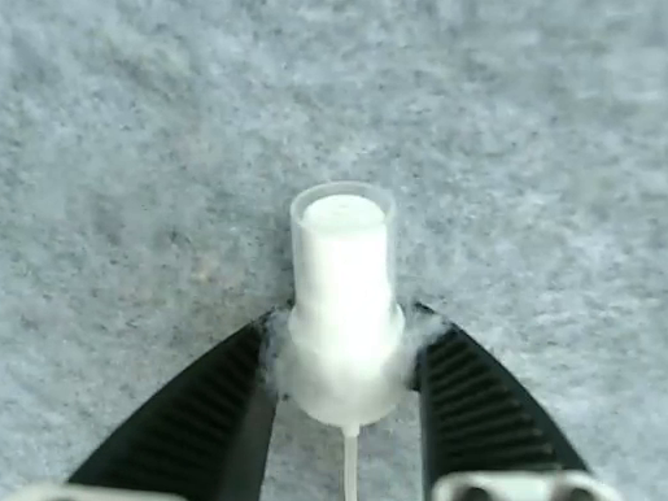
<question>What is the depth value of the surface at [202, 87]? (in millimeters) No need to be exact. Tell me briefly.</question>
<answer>The camera is separated from the surface at [202, 87] by 101mm.</answer>
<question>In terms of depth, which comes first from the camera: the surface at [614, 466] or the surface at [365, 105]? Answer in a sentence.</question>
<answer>Checking the surface at [614, 466] against the surface at [365, 105], the one with less depth is the surface at [365, 105].</answer>
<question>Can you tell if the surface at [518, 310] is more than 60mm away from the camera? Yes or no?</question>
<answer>Yes.</answer>
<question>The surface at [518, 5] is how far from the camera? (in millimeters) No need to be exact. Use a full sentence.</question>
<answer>The distance between the camera and the surface at [518, 5] comes out to 90mm.</answer>
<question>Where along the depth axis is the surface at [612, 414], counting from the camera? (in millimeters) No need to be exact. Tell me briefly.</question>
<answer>The camera is separated from the surface at [612, 414] by 135mm.</answer>
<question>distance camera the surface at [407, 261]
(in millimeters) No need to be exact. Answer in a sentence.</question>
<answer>The camera sees the surface at [407, 261] at a depth of 118mm.</answer>
